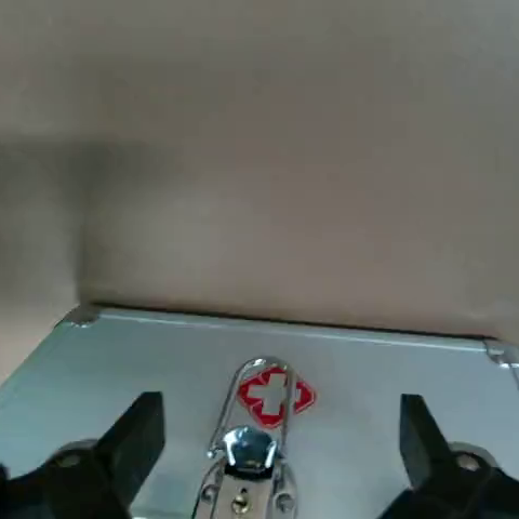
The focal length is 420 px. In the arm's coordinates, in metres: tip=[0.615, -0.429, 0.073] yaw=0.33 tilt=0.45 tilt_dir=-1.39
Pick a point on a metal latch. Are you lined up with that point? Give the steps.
Metal latch: pixel (251, 483)
Going straight down, the gripper lands at: (284, 401)
Offset right in the picture ≈ -0.007 m
Offset up in the picture ≈ -0.009 m
Picture right, in the arm's axes = (cos(yaw), sin(yaw)) = (cos(0.33), sin(0.33)) = (0.946, 0.324)
Picture up, in the arm's axes = (-sin(yaw), cos(yaw)) = (-0.324, 0.946)
Move = offset right × picture right + offset up × picture up = -0.007 × (0.946, 0.324) + (-0.009) × (-0.324, 0.946) = (-0.004, -0.011) m
Target = tip + move = (0.615, -0.429) + (-0.004, -0.011) = (0.611, -0.440) m
Length of the move = √((-0.004)² + (-0.011)²) = 0.012 m
Lined up (within 0.02 m)? 0.012 < 0.02, so yes
